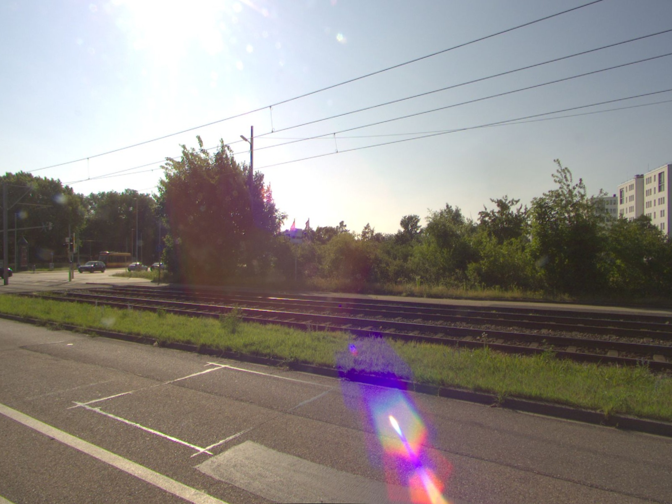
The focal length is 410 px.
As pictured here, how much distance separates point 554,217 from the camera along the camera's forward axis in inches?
766

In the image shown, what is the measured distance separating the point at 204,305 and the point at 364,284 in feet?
34.7

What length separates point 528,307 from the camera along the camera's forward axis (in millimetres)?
14974

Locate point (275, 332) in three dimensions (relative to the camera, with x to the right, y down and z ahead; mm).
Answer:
(-1288, 1636, 8625)

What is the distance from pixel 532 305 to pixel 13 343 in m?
16.1

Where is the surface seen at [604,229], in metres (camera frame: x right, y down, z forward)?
(11.70, -0.92, 18.66)

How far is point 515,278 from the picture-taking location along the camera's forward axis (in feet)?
73.3

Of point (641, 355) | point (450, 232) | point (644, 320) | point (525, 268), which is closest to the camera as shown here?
point (641, 355)

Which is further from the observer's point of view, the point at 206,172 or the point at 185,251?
the point at 185,251

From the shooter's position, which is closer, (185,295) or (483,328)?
(483,328)

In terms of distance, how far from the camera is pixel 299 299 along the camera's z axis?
18.2m

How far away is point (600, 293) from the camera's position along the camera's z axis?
1791 centimetres

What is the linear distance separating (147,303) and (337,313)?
28.0 feet

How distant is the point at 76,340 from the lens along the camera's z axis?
8.04m

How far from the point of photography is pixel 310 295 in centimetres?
2009

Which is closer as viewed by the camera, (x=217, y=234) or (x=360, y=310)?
(x=360, y=310)

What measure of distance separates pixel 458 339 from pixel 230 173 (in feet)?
76.6

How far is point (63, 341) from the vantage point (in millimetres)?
7991

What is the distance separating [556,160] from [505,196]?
22.4 meters

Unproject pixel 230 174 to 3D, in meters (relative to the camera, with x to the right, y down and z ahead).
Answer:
(-7.56, -5.27, 29.14)

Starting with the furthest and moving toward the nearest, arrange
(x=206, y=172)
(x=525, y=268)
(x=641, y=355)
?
(x=206, y=172) → (x=525, y=268) → (x=641, y=355)

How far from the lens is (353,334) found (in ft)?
31.6

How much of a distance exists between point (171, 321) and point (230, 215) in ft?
71.2
